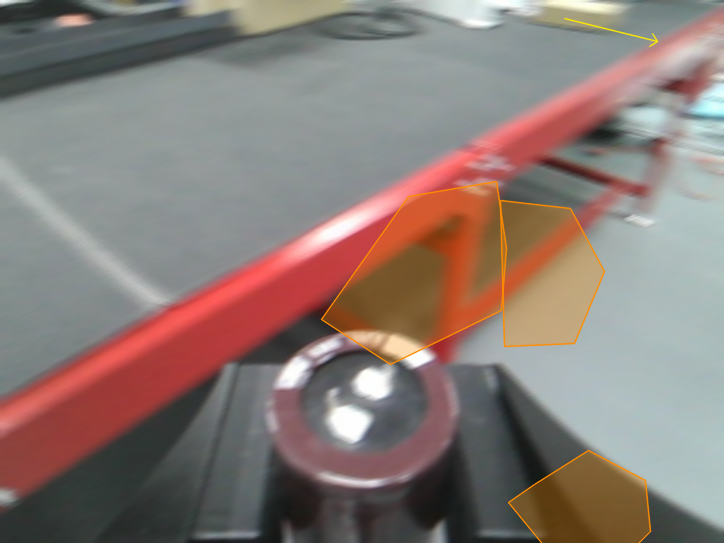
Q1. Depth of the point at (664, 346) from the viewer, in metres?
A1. 2.23 m

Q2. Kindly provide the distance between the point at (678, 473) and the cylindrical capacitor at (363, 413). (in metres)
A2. 2.08 m

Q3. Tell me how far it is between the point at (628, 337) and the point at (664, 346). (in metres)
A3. 0.13 m

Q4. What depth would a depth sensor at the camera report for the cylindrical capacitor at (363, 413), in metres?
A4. 0.09 m

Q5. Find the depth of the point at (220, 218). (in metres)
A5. 0.71 m

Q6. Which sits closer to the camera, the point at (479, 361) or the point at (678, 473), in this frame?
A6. the point at (678, 473)

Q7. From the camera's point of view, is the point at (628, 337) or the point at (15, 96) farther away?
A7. the point at (628, 337)

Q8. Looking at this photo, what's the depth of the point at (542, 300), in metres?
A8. 2.41 m

